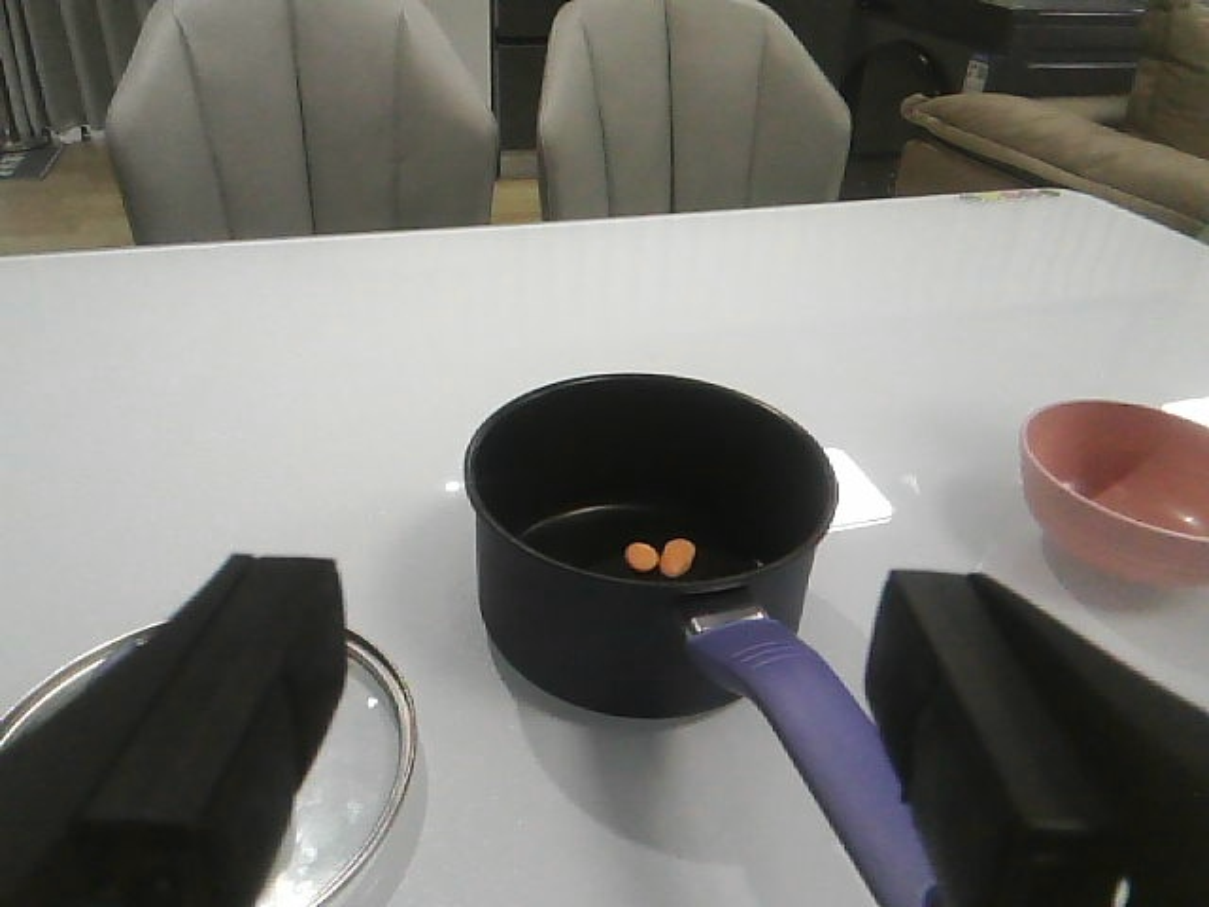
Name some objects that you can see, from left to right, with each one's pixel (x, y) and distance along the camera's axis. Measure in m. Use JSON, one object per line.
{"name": "gray chair", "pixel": [227, 119], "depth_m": 1.202}
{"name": "glass pot lid", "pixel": [357, 781], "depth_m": 0.375}
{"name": "black pot", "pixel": [647, 545], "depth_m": 0.501}
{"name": "gray chair", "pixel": [648, 106], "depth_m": 1.360}
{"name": "brown cushion", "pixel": [1047, 142], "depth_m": 1.606}
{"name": "pink bowl", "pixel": [1123, 488], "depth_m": 0.549}

